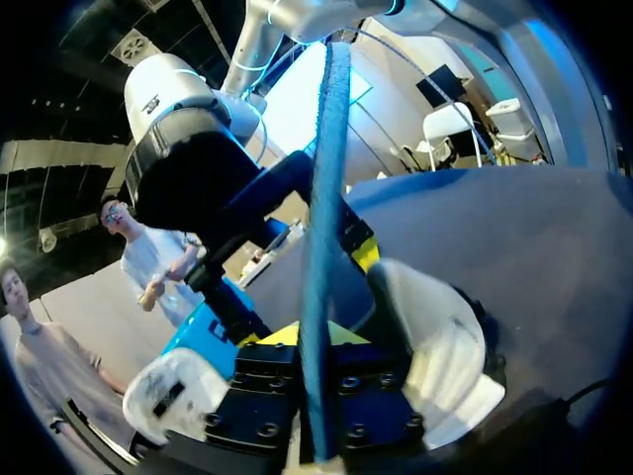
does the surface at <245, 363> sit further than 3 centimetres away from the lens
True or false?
True.

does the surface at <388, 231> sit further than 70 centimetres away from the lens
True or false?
False.

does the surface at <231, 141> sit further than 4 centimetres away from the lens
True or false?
True.

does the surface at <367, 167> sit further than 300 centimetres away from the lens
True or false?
False.

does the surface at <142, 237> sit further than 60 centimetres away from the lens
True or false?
True.

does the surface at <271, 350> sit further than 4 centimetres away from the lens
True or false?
True.

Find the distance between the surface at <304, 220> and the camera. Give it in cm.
237.0 centimetres.

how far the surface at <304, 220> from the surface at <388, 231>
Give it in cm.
201.0 centimetres.

